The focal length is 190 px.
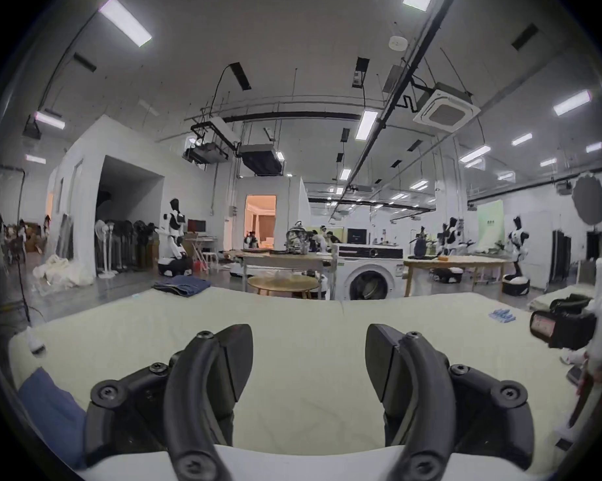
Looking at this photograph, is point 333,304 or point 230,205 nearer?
point 333,304

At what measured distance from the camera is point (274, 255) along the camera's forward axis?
1.640 meters

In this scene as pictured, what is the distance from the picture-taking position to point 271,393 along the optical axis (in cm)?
30.4

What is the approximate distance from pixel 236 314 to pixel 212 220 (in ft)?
19.786

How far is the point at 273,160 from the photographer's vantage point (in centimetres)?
554.8

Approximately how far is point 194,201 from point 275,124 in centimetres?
407.1

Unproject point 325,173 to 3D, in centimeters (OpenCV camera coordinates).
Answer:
(117.7, -327.5, 869.3)

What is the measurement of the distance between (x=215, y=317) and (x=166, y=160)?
17.318ft

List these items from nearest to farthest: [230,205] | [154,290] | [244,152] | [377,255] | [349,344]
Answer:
[349,344], [154,290], [377,255], [244,152], [230,205]

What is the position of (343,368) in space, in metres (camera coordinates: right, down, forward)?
(0.106, 0.330, 0.397)

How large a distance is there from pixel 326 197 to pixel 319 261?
292.34 inches

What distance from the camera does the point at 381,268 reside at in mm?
1465

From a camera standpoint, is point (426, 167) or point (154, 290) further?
point (426, 167)

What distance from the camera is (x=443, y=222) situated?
5.532 metres

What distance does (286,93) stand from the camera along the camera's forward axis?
176.30 inches

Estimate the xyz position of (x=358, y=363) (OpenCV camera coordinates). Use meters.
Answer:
(0.152, 0.332, 0.416)

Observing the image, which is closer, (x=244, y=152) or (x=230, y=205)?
(x=244, y=152)

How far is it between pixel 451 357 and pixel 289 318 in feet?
2.005

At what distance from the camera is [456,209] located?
16.936 feet

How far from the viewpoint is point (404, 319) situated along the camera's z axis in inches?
26.74

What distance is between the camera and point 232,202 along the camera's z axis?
6382mm

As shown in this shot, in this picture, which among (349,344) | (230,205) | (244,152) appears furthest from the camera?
(230,205)

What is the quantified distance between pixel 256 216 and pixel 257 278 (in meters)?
5.254
